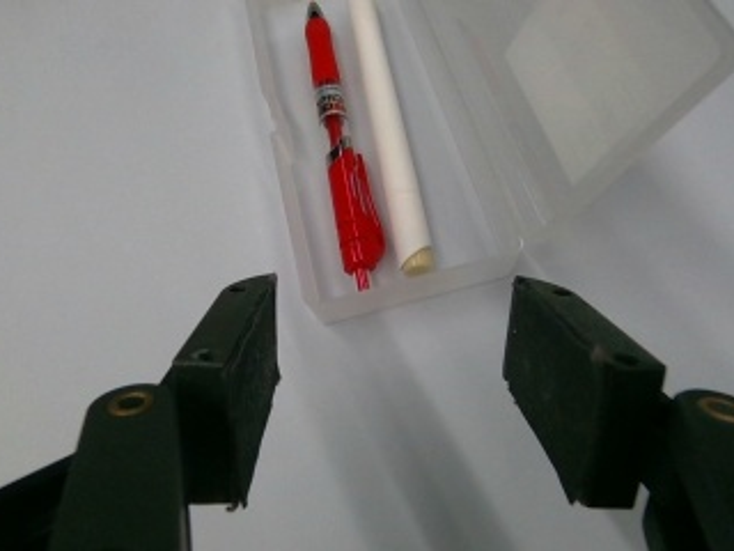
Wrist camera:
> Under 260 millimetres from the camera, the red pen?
Yes
